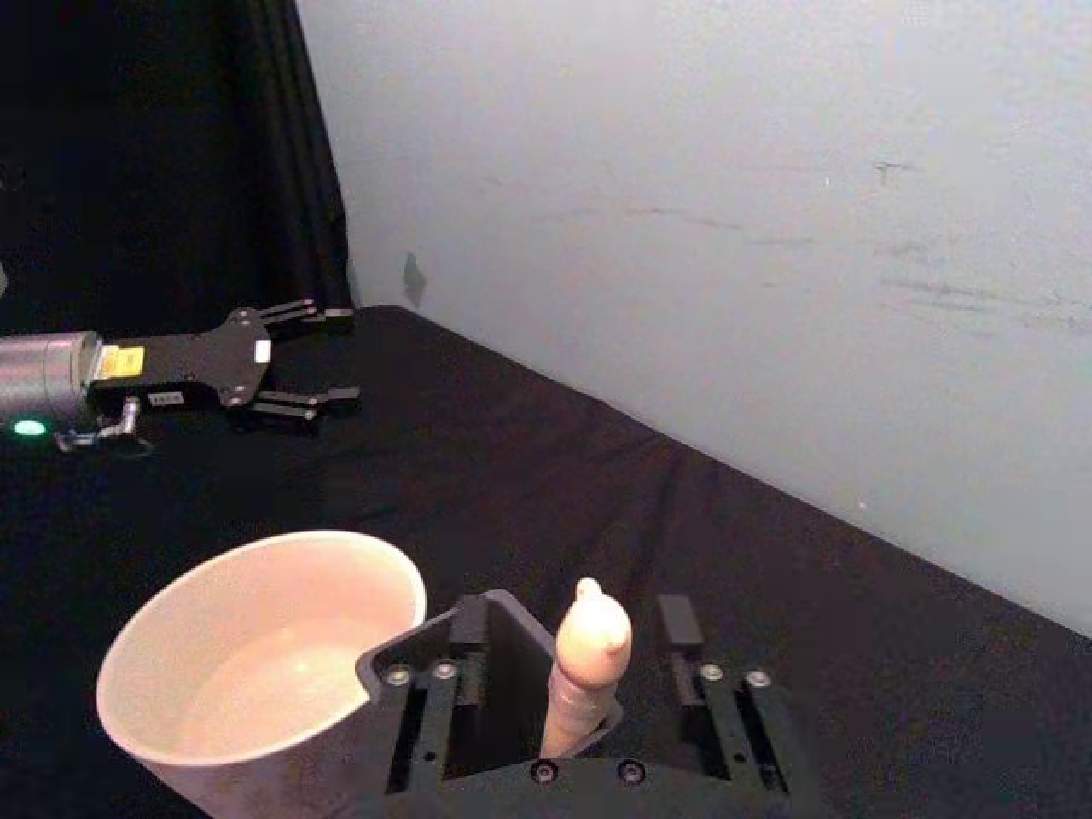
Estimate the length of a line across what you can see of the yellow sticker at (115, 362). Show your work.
Physical size ≈ 2.4 cm
Edges: (100, 362), (143, 364)
Size in pixels = √((143 − 100)² + (364 − 362)²) = 43 px
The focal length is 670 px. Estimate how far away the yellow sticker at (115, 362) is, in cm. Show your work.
Distance from the camera = focal length × physical size ÷ size in pixels = 670 × 2.4 ÷ 43 = 37.4 cm
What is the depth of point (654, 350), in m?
0.544
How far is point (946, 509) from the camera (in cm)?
38.4
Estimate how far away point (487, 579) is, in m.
0.406
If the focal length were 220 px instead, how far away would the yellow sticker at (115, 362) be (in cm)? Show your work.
Distance from the camera = focal length × physical size ÷ size in pixels = 220 × 2.4 ÷ 43 = 12.3 cm
